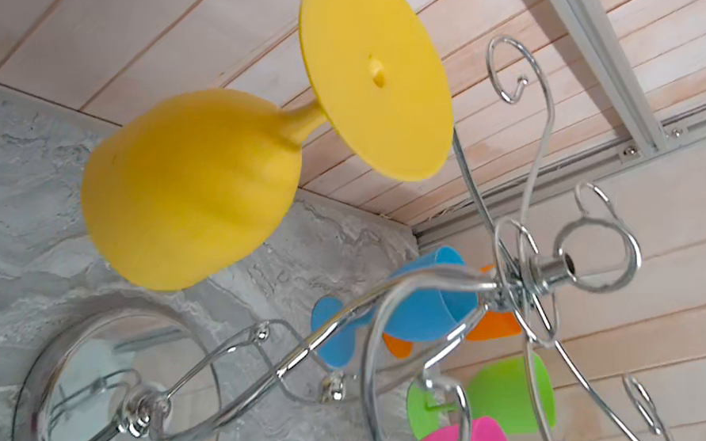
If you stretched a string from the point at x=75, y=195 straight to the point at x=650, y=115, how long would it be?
Approx. 23.2in.
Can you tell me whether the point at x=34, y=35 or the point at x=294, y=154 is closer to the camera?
The point at x=294, y=154.
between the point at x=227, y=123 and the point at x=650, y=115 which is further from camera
The point at x=650, y=115.
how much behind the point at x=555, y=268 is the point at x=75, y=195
Approx. 8.2in.
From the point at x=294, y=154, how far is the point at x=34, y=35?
Approx. 11.2in.
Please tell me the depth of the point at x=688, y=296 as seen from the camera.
Approx. 26.3in.
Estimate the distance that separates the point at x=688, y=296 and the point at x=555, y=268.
Approx. 22.4in.
